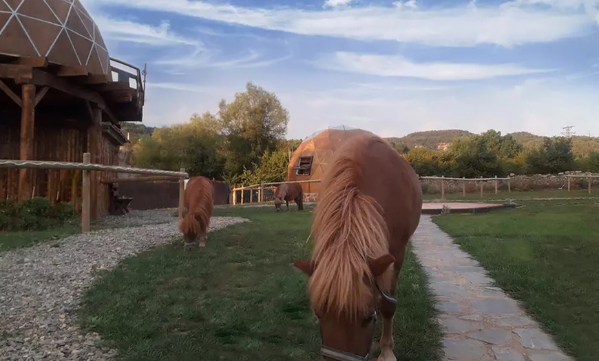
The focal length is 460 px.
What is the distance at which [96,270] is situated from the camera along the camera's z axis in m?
5.52

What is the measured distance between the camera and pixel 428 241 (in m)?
8.23

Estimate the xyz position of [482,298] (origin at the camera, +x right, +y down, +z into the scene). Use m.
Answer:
(1.89, 1.22, 4.72)

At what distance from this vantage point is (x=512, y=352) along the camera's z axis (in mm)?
3416

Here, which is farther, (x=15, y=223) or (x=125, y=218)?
(x=125, y=218)

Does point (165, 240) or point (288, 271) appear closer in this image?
point (288, 271)

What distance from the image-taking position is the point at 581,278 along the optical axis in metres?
5.23

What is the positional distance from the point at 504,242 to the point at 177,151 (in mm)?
26540

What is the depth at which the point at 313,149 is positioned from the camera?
2814cm

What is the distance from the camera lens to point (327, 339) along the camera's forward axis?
2.01 m

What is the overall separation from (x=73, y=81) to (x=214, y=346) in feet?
30.6

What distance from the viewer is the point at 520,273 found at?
5.46 meters

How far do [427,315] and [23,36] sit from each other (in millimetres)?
11066

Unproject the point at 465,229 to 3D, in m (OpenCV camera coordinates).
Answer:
(3.44, 1.01, 9.48)

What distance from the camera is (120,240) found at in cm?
759

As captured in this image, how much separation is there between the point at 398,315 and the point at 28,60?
925cm

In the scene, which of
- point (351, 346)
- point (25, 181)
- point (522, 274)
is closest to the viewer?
point (351, 346)

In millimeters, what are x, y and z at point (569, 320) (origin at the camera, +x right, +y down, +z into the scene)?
(2357, 1219, 3992)

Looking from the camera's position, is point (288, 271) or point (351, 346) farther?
point (288, 271)

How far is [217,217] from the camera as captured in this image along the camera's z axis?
13094 millimetres

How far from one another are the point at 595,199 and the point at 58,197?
64.0 ft

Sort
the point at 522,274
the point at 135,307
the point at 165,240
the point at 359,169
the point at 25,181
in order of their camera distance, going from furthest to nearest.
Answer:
the point at 25,181, the point at 165,240, the point at 522,274, the point at 135,307, the point at 359,169

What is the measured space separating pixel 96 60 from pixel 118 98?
1.32 metres
